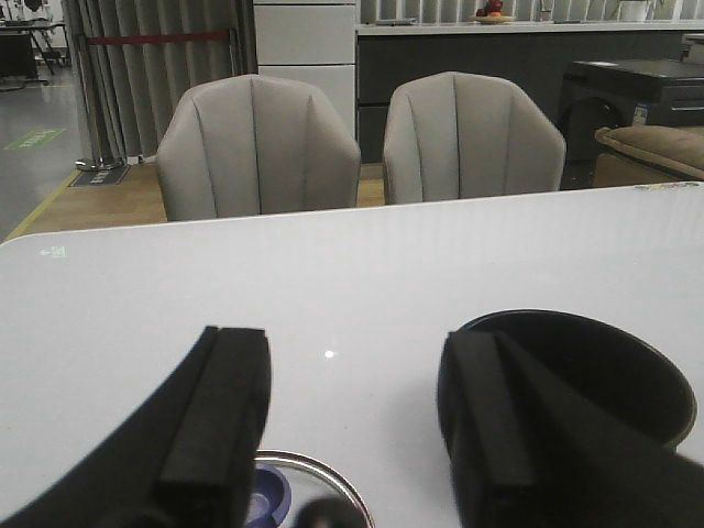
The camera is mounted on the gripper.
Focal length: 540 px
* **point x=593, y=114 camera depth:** 84 inches
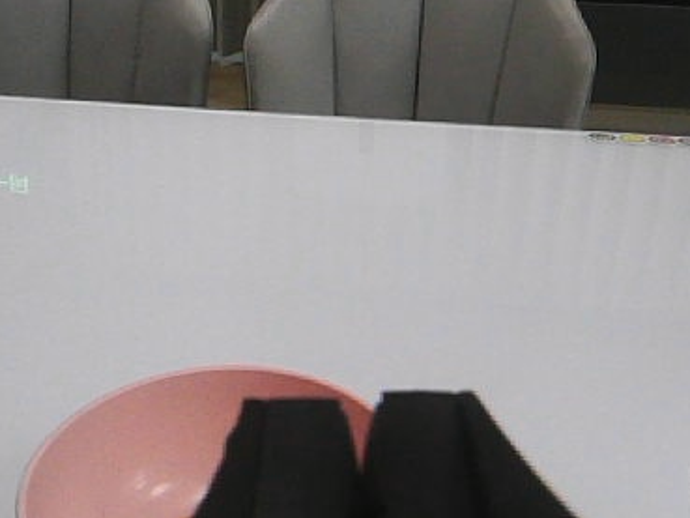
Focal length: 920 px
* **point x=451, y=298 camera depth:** 23 inches
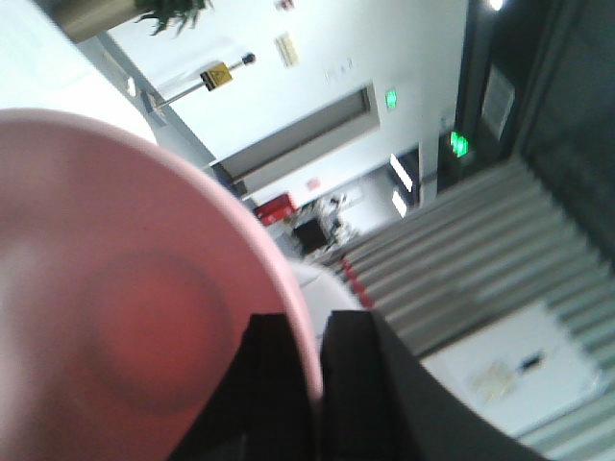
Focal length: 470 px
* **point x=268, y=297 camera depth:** 5 inches
